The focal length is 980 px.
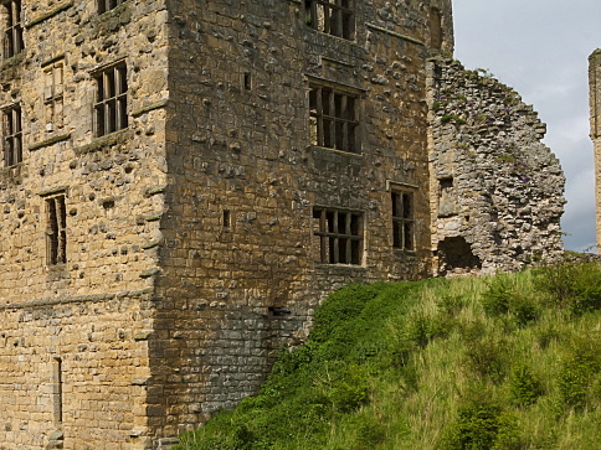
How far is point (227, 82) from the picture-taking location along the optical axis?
59.4 feet

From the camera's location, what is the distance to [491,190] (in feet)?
72.0

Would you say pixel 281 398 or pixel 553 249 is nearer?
pixel 281 398

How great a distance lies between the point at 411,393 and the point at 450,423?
1454 millimetres

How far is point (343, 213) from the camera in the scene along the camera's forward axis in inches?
811

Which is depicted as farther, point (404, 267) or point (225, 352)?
point (404, 267)

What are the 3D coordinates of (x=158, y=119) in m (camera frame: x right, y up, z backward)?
(-2.49, 1.85, -17.18)

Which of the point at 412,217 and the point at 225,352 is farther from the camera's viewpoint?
the point at 412,217

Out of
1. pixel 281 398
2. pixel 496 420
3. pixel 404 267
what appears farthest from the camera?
pixel 404 267

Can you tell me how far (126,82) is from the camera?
60.6 ft

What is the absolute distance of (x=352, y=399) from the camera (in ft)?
56.0

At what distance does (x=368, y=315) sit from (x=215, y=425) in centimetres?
383

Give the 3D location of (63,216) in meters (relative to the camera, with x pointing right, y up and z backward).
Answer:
(-4.77, 0.18, -19.89)

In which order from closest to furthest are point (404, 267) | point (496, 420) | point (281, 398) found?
point (496, 420) → point (281, 398) → point (404, 267)

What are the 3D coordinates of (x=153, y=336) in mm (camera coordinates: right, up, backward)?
(-2495, -1884, -16860)

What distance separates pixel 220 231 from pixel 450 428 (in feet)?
17.9

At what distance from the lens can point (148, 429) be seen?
54.8ft

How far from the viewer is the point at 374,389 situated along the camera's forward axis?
56.7ft

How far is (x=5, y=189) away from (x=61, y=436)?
5.69 meters

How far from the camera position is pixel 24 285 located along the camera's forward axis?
20.5 m

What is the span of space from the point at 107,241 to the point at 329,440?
18.0ft

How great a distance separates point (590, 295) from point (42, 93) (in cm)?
1158

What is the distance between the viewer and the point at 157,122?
17197mm
